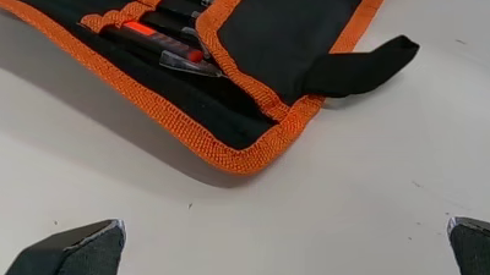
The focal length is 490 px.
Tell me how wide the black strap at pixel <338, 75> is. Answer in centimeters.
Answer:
1.7
